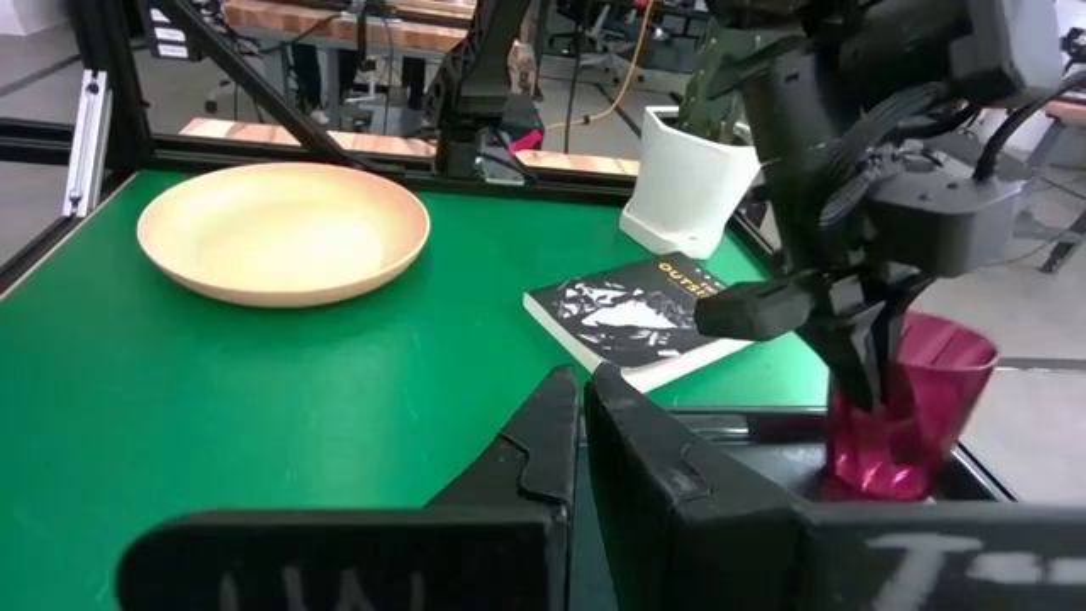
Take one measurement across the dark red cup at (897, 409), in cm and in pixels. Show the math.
Physical span ≈ 12.9 cm
Edge pixels: (854, 494), (944, 319)
Span in the image = √((944 − 854)² + (494 − 319)²) = 197 px
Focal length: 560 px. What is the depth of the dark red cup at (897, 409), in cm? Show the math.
Depth = focal length × physical span ÷ span in the image = 560 × 12.9 ÷ 197 = 36.7 cm
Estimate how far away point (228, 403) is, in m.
0.365
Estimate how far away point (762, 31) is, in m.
0.289
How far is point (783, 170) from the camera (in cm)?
29.0
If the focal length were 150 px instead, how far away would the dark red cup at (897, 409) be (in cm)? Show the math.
Depth = focal length × physical span ÷ span in the image = 150 × 12.9 ÷ 197 = 9.8 cm
